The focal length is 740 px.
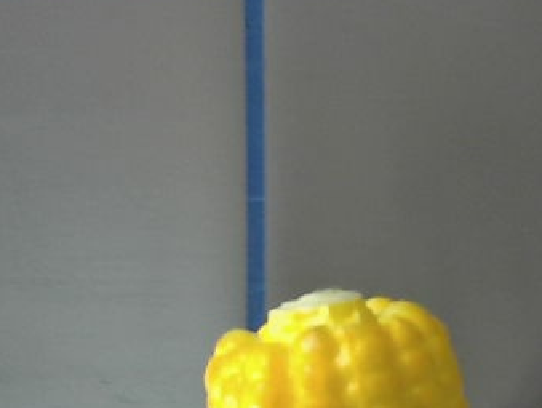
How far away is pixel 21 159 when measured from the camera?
382mm

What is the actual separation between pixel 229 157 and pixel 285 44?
0.209 feet

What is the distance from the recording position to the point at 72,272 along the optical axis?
0.384 m

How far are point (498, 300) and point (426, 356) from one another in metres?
0.261

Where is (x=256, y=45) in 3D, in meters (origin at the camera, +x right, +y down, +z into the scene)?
(-0.007, -0.080, 0.373)

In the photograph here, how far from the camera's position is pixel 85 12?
376 millimetres

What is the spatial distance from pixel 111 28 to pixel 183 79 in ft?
0.146

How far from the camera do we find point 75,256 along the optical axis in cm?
38.4

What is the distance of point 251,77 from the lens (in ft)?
1.228

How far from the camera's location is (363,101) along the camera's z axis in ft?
1.220

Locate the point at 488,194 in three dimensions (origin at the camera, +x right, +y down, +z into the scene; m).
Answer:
(0.110, -0.005, 0.371)

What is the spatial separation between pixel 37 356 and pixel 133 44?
0.554ft

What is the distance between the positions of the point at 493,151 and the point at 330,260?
0.324 ft

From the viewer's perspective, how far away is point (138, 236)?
0.382 m

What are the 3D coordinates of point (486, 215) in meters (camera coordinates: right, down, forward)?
(0.109, 0.006, 0.372)

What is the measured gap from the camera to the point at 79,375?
15.24 inches

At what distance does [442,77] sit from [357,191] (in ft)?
0.232

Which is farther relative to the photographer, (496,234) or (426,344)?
(496,234)

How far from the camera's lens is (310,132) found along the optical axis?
37.4 cm

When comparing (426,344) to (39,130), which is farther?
(39,130)

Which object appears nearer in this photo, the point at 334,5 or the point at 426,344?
the point at 426,344
